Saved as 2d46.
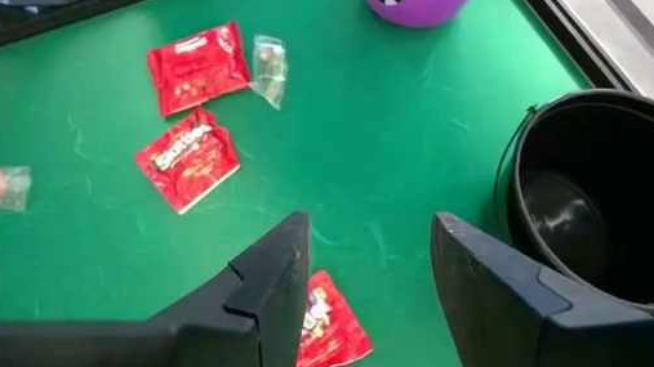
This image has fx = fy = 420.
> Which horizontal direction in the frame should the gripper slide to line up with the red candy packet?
Left.
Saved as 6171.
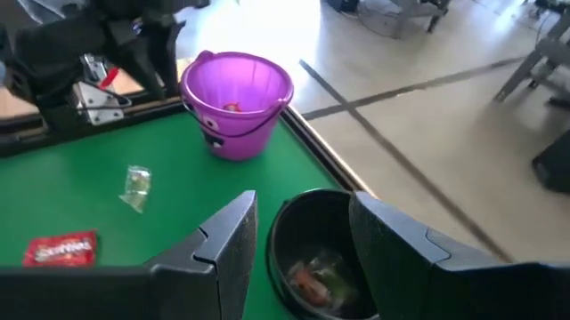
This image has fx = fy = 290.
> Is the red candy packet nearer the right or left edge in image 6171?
Left.
